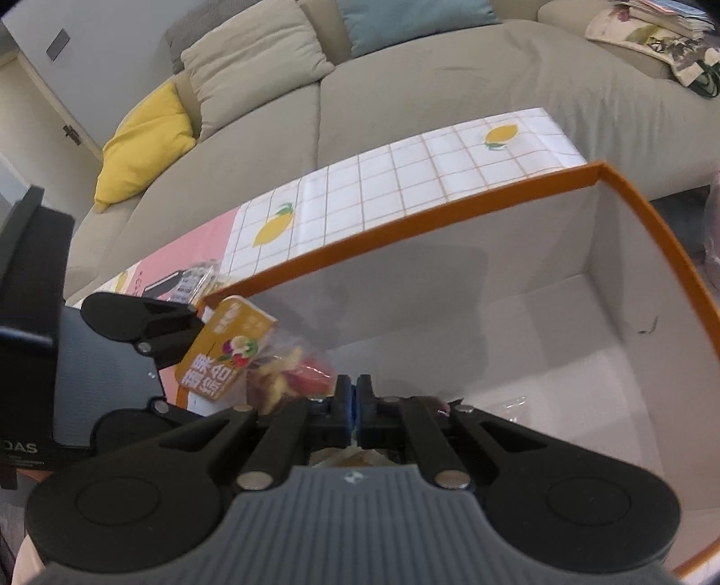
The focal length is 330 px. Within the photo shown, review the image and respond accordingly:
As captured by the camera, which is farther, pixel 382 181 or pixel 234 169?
pixel 234 169

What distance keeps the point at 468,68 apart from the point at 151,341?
25.48 inches

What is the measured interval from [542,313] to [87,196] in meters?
3.109

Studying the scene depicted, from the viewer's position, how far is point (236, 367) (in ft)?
0.574

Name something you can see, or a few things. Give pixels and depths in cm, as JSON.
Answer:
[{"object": "yellow cushion", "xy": [144, 144], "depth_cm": 86.3}, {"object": "beige cushion", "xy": [252, 59], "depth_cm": 74.9}, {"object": "beige sofa", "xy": [405, 90], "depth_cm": 51.9}, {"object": "orange snack box", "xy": [225, 356], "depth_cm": 17.3}]

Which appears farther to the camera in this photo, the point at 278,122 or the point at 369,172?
the point at 278,122

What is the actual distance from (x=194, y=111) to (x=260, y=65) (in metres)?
0.335

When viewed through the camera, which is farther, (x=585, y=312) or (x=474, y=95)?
(x=474, y=95)

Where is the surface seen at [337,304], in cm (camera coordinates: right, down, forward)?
(-1.3, 0.1, 23.6)

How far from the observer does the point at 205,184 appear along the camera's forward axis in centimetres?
64.7

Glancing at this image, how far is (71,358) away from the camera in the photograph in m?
0.109

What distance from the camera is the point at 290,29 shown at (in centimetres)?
72.6

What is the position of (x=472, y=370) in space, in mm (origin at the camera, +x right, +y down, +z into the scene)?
(86, 49, 234)

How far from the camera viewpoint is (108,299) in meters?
0.153

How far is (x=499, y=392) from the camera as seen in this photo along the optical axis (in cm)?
21.7

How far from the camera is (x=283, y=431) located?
75 mm

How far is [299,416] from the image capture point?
3.30 inches

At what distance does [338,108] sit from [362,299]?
535mm
